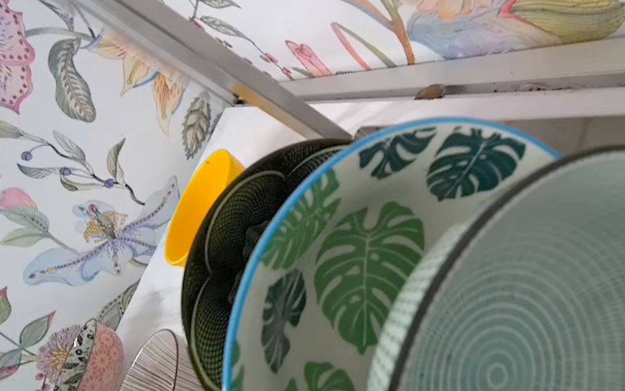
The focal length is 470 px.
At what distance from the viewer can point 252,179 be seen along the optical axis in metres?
0.17

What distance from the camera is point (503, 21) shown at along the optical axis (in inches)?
11.60

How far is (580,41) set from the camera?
0.27 meters

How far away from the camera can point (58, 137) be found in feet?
2.31

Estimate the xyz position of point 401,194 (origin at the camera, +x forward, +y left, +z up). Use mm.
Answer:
(141, -28, 0)

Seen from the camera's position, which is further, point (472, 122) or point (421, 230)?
point (421, 230)

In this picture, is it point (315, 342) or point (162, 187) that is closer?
point (315, 342)

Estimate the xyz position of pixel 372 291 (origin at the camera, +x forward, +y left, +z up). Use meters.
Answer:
(0.156, -0.021, -0.031)

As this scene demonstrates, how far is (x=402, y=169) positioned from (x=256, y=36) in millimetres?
467

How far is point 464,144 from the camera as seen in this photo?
124 millimetres

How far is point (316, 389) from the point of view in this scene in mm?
146

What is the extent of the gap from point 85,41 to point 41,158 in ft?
0.54

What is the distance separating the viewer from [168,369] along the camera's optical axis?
40.4cm

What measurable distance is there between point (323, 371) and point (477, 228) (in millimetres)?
90

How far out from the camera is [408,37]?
0.37 metres

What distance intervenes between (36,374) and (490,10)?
2.517ft

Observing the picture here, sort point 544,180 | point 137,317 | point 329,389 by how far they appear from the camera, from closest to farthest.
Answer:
point 544,180
point 329,389
point 137,317

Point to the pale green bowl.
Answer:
(595, 385)
